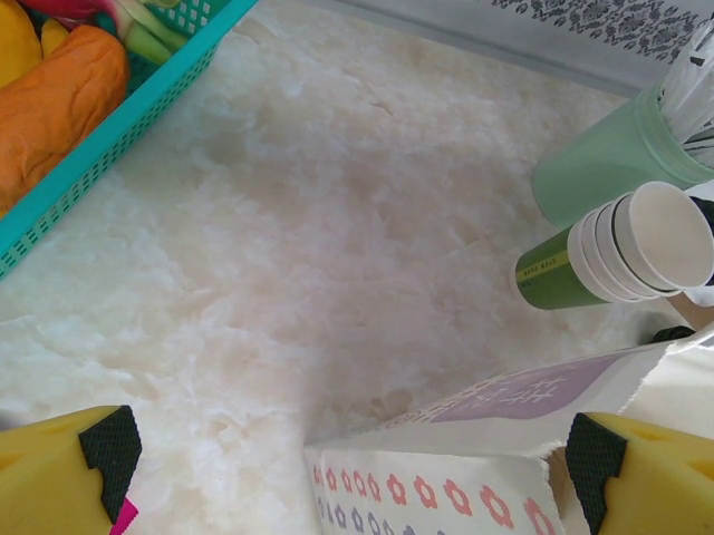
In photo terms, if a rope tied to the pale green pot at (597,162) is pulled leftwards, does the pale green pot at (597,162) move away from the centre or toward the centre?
toward the centre
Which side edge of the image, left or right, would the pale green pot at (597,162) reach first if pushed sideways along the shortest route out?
right
